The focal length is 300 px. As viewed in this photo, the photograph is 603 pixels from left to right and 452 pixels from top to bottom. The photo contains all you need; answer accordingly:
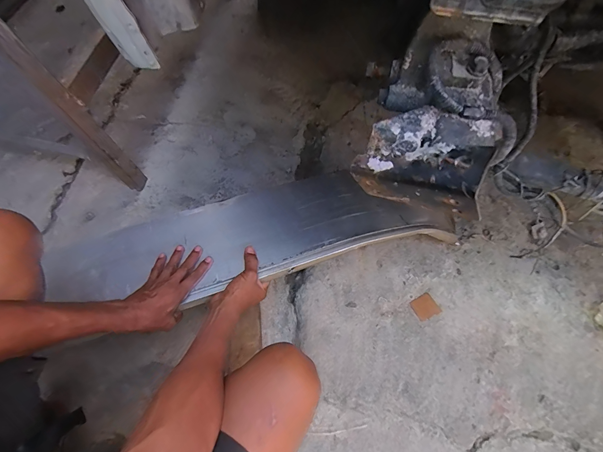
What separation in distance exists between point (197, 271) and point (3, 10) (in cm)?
133.9

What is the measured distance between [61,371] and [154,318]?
0.33m

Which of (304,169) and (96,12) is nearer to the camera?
(96,12)

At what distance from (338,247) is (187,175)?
49.8cm

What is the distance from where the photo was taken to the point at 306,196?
0.67 metres

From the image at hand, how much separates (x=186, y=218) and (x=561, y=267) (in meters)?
0.90

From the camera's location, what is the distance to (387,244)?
0.75m

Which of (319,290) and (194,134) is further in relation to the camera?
(194,134)

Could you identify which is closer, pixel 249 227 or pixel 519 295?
pixel 249 227

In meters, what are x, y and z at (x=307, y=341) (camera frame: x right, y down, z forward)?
(0.012, 0.249, 0.648)

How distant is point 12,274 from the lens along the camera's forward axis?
391 mm

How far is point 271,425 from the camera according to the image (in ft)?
1.19

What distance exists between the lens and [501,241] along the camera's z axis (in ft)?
2.51

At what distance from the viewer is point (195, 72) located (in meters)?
1.01

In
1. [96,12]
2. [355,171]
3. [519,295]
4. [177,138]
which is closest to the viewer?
[355,171]

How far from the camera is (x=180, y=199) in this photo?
81.7cm

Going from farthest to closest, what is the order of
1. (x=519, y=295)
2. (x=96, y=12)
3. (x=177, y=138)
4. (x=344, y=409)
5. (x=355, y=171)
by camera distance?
(x=177, y=138), (x=519, y=295), (x=344, y=409), (x=96, y=12), (x=355, y=171)

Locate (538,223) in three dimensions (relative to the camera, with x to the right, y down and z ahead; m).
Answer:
(0.367, -0.004, 0.476)

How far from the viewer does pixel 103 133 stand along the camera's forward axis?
68.3cm

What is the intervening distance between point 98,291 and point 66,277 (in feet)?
0.23

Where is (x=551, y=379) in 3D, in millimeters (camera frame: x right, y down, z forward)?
(524, 322, 639)

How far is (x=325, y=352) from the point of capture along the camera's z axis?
0.64 metres

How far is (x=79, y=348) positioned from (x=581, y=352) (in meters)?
1.08
